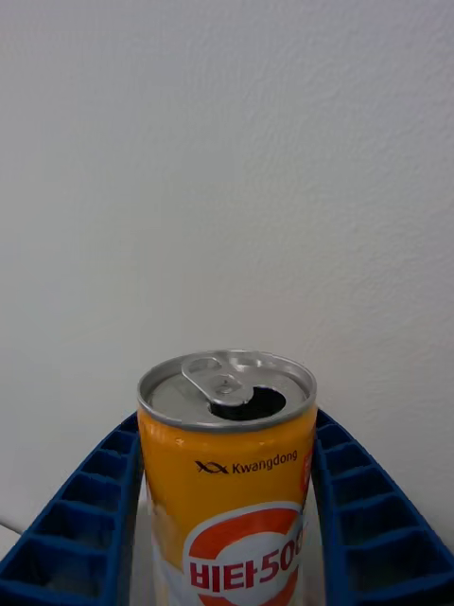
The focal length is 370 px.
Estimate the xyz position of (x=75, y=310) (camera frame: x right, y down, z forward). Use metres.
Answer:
(-0.136, 0.006, 0.335)

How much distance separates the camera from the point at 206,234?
0.845ft

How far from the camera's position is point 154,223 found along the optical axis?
27.1 centimetres

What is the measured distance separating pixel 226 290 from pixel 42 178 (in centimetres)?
17.7

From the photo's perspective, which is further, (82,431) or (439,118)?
(82,431)

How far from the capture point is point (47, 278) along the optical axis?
336 mm

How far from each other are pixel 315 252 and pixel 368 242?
0.03 metres

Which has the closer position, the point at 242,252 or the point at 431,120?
the point at 431,120

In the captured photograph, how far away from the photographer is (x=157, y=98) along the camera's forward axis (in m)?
0.24

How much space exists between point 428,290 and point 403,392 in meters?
0.07

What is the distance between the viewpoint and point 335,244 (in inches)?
8.90

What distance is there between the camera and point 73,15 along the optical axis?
0.24 meters

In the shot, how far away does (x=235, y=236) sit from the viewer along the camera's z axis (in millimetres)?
250

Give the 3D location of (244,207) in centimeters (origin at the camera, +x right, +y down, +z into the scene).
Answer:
(1.2, -6.2, 24.0)

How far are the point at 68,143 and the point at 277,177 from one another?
0.16m

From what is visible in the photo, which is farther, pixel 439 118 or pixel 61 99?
pixel 61 99

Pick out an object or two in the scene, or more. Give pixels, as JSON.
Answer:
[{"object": "can", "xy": [227, 473]}]

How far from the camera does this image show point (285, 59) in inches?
7.95
